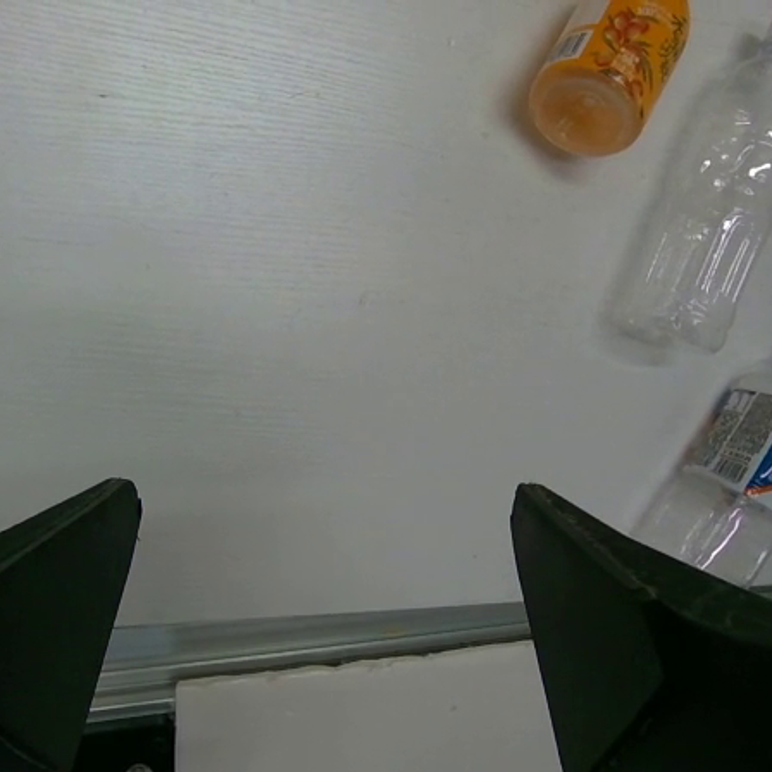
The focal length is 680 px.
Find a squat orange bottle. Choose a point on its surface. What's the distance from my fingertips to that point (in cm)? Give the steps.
Where the fingertips would meet: at (321, 496), depth ~ 14.9 cm
Squat orange bottle: at (597, 87), depth ~ 34.0 cm
Forward = object depth - fingertip depth = 34.0 - 14.9 = 19.1 cm
Right of the fingertips ~ 13.3 cm
Down from the fingertips ~ -18.6 cm
Total distance = sqrt(forward**2 + right**2 + down**2) = sqrt(19.1**2 + 13.3**2 + (-18.6)**2) = 29.8 cm
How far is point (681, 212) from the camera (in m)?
0.418
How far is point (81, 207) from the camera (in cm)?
34.5
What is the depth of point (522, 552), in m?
0.142
